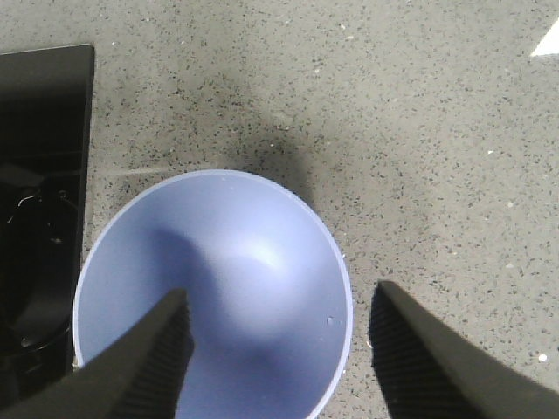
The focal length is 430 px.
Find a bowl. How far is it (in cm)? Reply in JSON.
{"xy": [215, 292], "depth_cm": 29.0}
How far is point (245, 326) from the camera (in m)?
0.282
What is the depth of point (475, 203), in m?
0.290
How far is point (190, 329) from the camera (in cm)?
28.5
